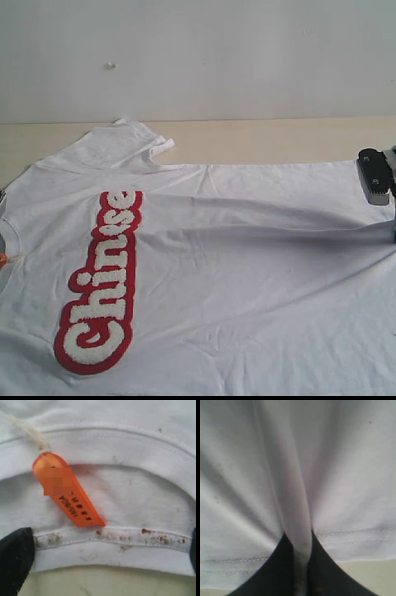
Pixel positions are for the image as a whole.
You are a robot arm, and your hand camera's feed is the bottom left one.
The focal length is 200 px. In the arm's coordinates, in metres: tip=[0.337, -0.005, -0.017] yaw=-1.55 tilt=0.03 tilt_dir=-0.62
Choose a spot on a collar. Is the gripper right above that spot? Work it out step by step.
Collar: at (116, 538)
Where the gripper would land: (113, 538)
Error right in the picture ≈ 0.001 m
Error up in the picture ≈ 0.000 m
Picture right, in the arm's axes = (cos(yaw), sin(yaw)) = (cos(-1.55), sin(-1.55)) = (0.021, -1.000)
Picture up, in the arm's axes = (-sin(yaw), cos(yaw)) = (1.000, 0.021)
Move = error right × picture right + error up × picture up = 0.001 × (0.021, -1.000) + 0.000 × (1.000, 0.021) = (0.000, -0.001) m
Goal = tip + move = (0.337, -0.005) + (0.000, -0.001) = (0.337, -0.006) m
Length of the move = √(0.000² + (-0.001)²) = 0.001 m
Lined up (within 0.02 m)? 0.001 < 0.02, so yes
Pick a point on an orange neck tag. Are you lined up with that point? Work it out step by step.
Orange neck tag: at (68, 492)
Where the gripper would land: (113, 538)
Error right in the picture ≈ -0.024 m
Error up in the picture ≈ 0.034 m
Picture right, in the arm's axes = (cos(yaw), sin(yaw)) = (cos(-1.55), sin(-1.55)) = (0.021, -1.000)
Picture up, in the arm's axes = (-sin(yaw), cos(yaw)) = (1.000, 0.021)
Move = error right × picture right + error up × picture up = -0.024 × (0.021, -1.000) + 0.034 × (1.000, 0.021) = (0.033, 0.025) m
Goal = tip + move = (0.337, -0.005) + (0.033, 0.025) = (0.370, 0.020) m
Length of the move = √(0.033² + 0.025²) = 0.041 m
Lined up (within 0.02 m)? 0.041 ≥ 0.02, so no
